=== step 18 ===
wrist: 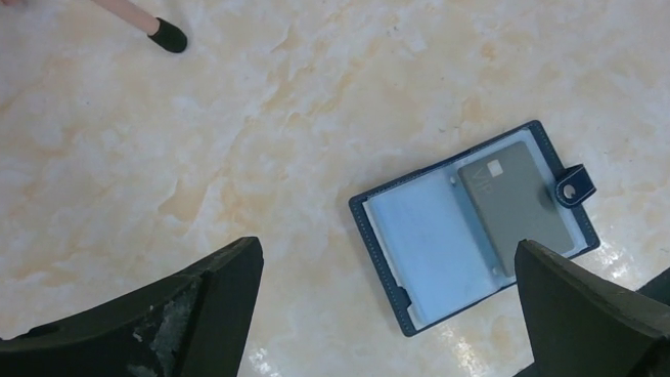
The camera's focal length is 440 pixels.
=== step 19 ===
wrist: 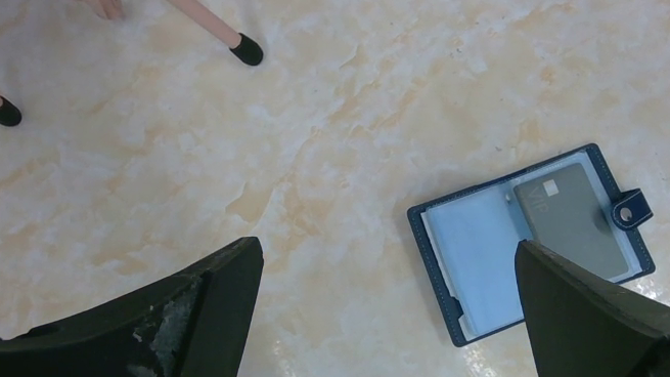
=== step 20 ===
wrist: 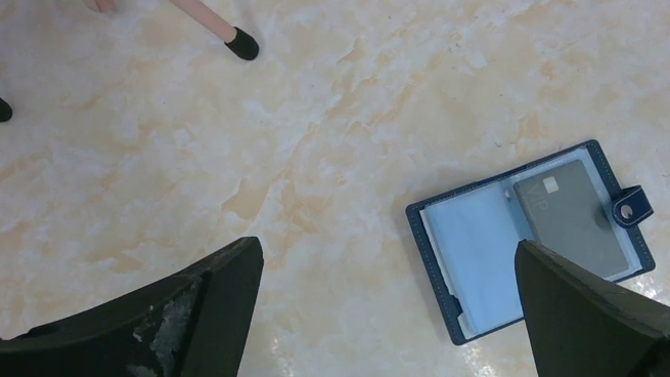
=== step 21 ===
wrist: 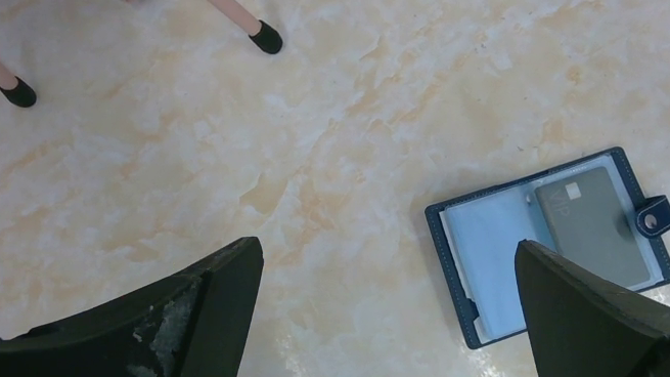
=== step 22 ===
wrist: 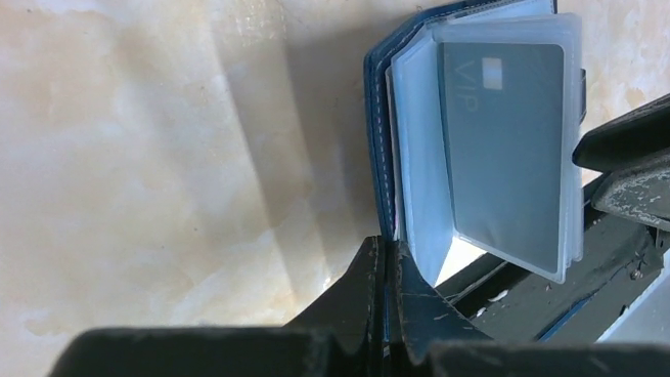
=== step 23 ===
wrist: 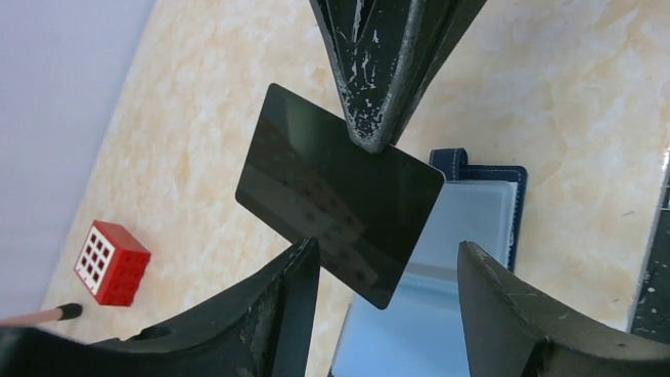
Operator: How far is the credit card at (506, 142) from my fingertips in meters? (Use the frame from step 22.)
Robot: 0.061
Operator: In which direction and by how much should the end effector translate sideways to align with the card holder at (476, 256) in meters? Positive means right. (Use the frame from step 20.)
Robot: +0.064
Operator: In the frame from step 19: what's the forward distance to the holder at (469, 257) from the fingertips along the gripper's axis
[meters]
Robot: 0.086
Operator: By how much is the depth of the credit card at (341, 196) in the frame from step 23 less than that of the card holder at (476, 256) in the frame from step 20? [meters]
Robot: 0.151
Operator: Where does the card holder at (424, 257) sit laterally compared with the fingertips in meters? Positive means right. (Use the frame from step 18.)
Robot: +0.027
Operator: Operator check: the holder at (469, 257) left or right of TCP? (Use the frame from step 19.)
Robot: right
